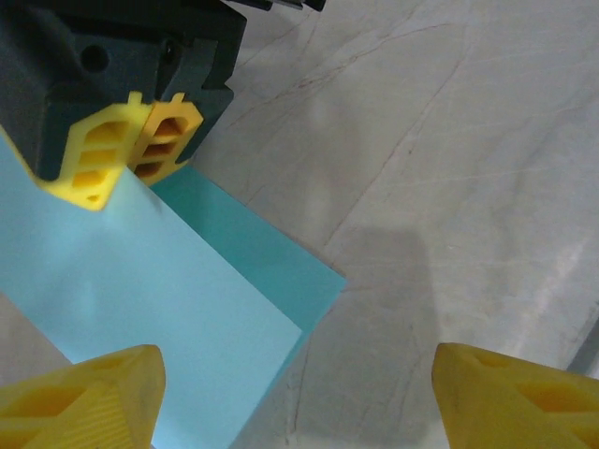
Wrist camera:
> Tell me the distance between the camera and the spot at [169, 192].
167 millimeters
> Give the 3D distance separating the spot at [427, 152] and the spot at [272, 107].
71 millimeters
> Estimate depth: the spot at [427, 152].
151 millimeters
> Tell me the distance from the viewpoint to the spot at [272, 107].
168 millimeters
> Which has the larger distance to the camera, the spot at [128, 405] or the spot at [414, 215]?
The spot at [414, 215]
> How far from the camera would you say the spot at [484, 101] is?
151 millimeters
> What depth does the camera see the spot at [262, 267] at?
152 millimeters
